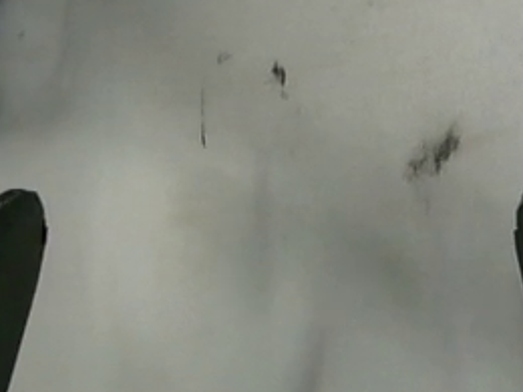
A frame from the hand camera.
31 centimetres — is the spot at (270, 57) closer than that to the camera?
yes
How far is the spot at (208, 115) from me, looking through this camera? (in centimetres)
I'd say 21.0 centimetres.
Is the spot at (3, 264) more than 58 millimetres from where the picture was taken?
yes
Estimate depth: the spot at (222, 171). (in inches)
8.3 inches, roughly.
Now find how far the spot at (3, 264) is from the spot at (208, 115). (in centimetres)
Somewhere around 8.8 centimetres.
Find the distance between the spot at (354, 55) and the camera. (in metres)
About 0.195 metres from the camera.
